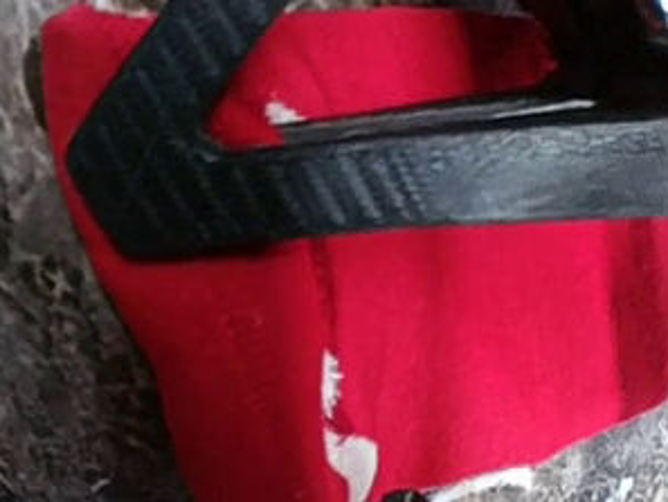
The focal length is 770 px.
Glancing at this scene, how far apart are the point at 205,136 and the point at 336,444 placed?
5.2 cm

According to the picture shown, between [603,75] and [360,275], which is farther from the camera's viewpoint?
[360,275]

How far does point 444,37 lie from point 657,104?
0.05 m

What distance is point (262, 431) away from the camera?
9.0 centimetres

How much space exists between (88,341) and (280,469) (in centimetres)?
3.0

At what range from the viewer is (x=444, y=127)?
0.08 metres

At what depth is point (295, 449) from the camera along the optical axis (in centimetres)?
9.1

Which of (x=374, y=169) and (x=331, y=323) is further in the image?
(x=331, y=323)

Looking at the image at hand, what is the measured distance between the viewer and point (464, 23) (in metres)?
0.12

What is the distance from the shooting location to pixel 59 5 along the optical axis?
89 mm

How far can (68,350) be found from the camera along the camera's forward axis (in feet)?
0.31

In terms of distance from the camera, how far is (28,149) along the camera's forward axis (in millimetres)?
89

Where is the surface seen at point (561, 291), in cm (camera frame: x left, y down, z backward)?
(-4.0, 0.7, -13.2)

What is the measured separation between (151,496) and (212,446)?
20mm

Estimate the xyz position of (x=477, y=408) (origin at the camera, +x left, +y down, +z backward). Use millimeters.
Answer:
(-24, 25, -123)

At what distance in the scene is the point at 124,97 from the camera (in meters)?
0.08

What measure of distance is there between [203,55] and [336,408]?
56mm

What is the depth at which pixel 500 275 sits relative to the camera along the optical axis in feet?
0.41

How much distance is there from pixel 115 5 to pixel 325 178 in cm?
4.0

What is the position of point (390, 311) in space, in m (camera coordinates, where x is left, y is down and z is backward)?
(-0.008, 0.009, -0.112)
